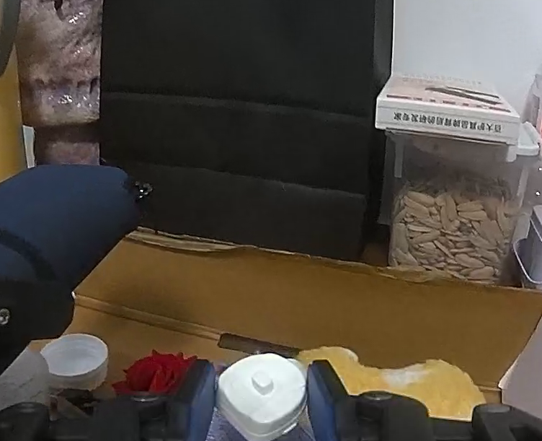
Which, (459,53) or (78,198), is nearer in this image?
(78,198)

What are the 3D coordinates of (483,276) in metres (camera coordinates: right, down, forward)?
(0.170, 0.044, 0.405)

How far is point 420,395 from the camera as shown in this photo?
0.663 ft

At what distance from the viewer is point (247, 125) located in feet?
1.429

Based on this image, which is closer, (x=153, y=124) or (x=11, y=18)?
(x=11, y=18)

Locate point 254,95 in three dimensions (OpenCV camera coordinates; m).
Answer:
(-0.013, -0.101, 0.426)

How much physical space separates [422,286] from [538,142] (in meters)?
0.175

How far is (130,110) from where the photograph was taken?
0.468 metres

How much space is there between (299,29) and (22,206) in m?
0.281

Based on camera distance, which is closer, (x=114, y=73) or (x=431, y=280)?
(x=431, y=280)

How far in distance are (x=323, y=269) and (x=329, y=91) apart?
6.53 inches

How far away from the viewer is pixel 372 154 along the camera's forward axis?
40.7cm

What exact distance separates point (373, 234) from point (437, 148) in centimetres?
10.2

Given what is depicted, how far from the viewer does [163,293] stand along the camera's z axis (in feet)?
1.105

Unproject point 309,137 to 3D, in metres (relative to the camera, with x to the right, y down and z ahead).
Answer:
(0.030, -0.065, 0.419)

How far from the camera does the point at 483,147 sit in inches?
14.22

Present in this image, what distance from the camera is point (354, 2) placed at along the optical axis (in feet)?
1.206

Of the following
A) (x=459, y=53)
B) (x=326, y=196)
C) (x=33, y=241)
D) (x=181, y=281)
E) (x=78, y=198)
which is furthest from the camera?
(x=459, y=53)

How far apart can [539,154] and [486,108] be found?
0.236 feet

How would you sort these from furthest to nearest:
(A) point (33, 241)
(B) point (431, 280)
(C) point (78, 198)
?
1. (B) point (431, 280)
2. (C) point (78, 198)
3. (A) point (33, 241)

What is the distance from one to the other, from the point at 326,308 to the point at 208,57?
241 millimetres

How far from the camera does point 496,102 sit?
14.20 inches

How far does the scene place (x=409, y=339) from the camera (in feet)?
0.956
